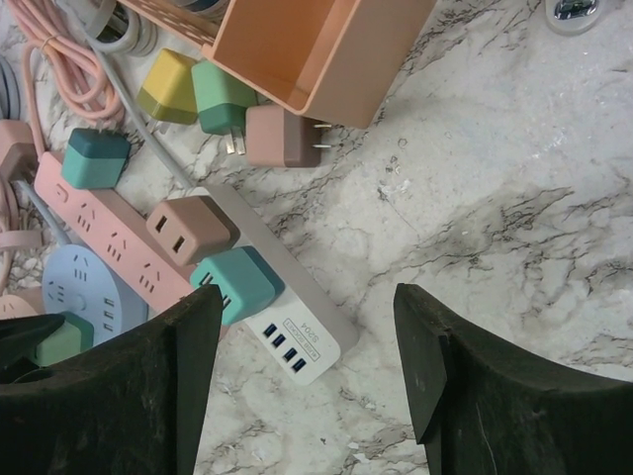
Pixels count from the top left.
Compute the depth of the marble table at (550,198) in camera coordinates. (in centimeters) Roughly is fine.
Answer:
Approximately 24 centimeters.
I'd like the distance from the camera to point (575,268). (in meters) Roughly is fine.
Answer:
Approximately 0.24 meters.
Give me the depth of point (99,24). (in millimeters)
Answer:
Approximately 319 millimeters.
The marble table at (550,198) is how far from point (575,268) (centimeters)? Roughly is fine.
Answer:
Approximately 4 centimeters.
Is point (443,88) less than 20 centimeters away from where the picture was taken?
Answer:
No.
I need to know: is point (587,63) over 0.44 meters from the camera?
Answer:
No.
